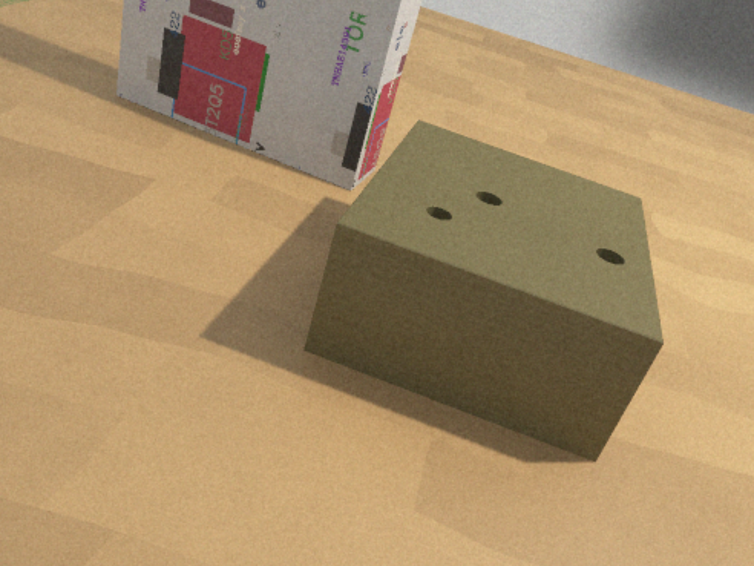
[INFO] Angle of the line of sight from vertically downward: 59 deg
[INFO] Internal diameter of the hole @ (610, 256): 1.4 cm
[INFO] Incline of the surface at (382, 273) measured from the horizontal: 90 deg
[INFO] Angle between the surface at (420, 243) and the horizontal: 1 deg
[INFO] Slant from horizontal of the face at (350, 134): 90 deg
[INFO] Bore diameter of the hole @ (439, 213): 1.2 cm
